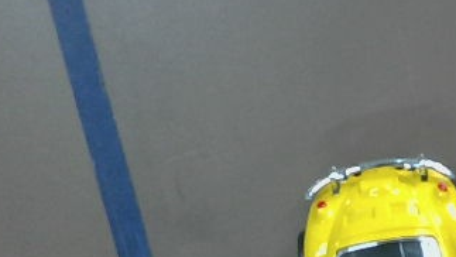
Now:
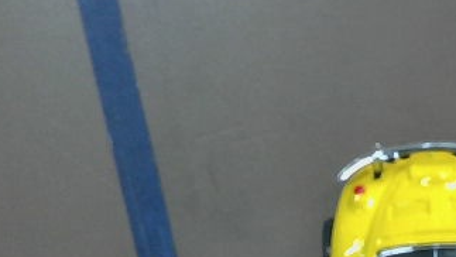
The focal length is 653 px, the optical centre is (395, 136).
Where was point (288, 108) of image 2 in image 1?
[240, 131]
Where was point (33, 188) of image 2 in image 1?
[29, 206]
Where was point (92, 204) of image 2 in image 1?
[79, 217]
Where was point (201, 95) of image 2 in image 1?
[167, 124]
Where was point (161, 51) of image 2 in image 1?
[133, 89]
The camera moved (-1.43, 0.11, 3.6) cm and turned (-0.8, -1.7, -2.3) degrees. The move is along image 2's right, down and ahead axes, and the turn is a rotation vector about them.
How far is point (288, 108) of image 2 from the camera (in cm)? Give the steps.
Match in image 1: (240, 131)
Lens distortion: small
Without the rotation = (240, 131) rotated by (0.8, 1.7, 2.3) degrees = (261, 116)
Disparity in x = 261 - 288 = -27 px
Pixels from centre = 261 - 395 = -134 px
Depth = (focal length * move right - pixels from centre * move ahead) / disparity = (653 * (-1.43) - (-134) * 3.6) / (-27) = (-933.79 - (-482.4)) / (-27) = -451.39 / (-27) = 16.7 cm
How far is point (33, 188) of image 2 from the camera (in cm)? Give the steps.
Match in image 1: (29, 206)
Lens distortion: small
Without the rotation = (29, 206) rotated by (0.8, 1.7, 2.3) degrees = (52, 182)
Disparity in x = 52 - 33 = 19 px
Pixels from centre = 52 - 395 = -343 px
Depth = (focal length * move right - pixels from centre * move ahead) / disparity = (653 * (-1.43) - (-343) * 3.6) / 19 = (-933.79 - (-1234.8)) / 19 = 301.01 / 19 = 15.8 cm
